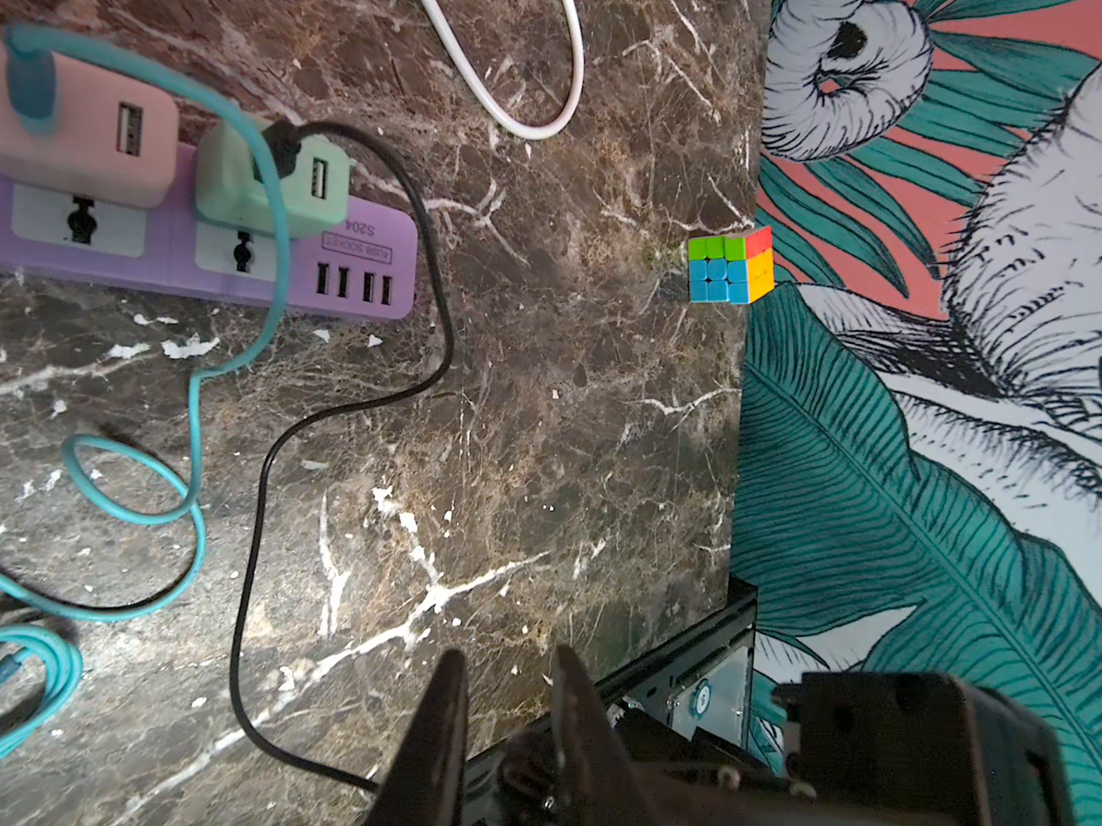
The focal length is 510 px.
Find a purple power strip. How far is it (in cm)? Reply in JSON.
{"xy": [373, 244], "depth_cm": 23.4}
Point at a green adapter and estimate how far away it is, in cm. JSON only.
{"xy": [307, 200], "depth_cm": 16.7}
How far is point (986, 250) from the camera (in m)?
0.492
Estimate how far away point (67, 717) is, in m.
0.195
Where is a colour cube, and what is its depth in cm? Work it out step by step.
Pixel: (732, 263)
Edges: (689, 270), (773, 264)
Size in pixels = sqrt((773 - 689)^2 + (270 - 264)^2) = 84 px
True size ≈ 7.3 cm
Distance from the camera = focal length * true size / size in pixels = 510 * 7.3 / 84 = 44.3 cm
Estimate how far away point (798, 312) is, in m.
0.614
